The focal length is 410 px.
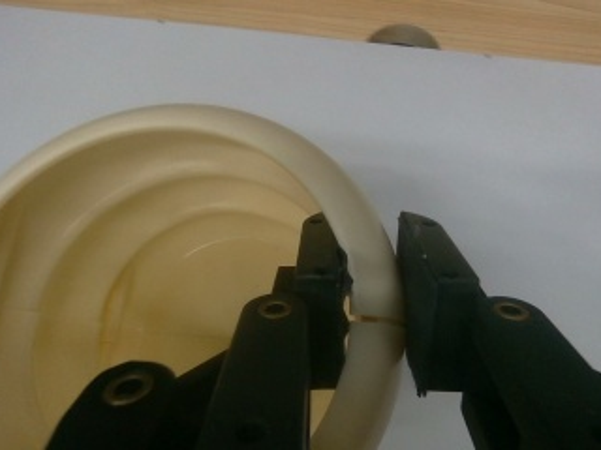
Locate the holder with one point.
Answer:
(213,132)

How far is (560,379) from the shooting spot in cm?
5.2

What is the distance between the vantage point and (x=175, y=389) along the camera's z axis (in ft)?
0.195

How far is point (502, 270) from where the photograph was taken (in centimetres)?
18.5

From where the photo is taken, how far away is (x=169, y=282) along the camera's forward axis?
0.161 metres

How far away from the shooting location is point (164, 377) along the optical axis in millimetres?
59

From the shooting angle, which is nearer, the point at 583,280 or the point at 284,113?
the point at 583,280

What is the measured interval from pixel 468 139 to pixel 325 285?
17.1 centimetres

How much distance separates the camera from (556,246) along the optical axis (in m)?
0.186

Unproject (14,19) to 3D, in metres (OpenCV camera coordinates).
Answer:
(-0.181, -0.131, 0.271)

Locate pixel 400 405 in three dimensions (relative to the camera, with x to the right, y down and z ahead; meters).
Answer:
(0.043, 0.077, 0.170)

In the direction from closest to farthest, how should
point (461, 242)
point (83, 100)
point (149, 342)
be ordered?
point (149, 342) → point (461, 242) → point (83, 100)

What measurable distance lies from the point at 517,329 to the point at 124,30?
0.918 feet

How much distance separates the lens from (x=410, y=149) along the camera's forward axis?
8.35 inches

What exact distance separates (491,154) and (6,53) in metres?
0.293

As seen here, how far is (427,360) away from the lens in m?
0.072

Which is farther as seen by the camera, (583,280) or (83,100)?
(83,100)
